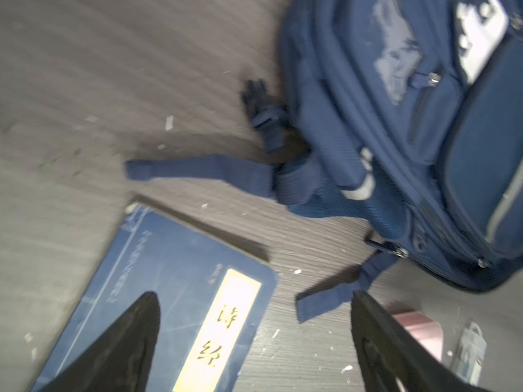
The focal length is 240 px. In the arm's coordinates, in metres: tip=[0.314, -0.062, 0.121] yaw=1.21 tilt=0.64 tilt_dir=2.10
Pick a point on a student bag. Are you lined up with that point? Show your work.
Student bag: pixel (457, 121)
Going straight down, the gripper lands at: (194, 243)
Offset right in the picture ≈ 0.262 m
Offset up in the picture ≈ 0.102 m
Picture right, in the arm's axes = (cos(yaw), sin(yaw)) = (cos(1.21), sin(1.21)) = (0.353, 0.936)
Picture up, in the arm's axes = (-sin(yaw), cos(yaw)) = (-0.936, 0.353)
Move = offset right · picture right + offset up · picture up = 0.262 · (0.353, 0.936) + 0.102 · (-0.936, 0.353) = (-0.003, 0.281) m
Target = tip + move = (0.314, -0.062) + (-0.003, 0.281) = (0.311, 0.219) m
Distance to move = √((-0.003)² + 0.281²) = 0.281 m
Lined up (within 0.02 m)? 0.281 ≥ 0.02, so no
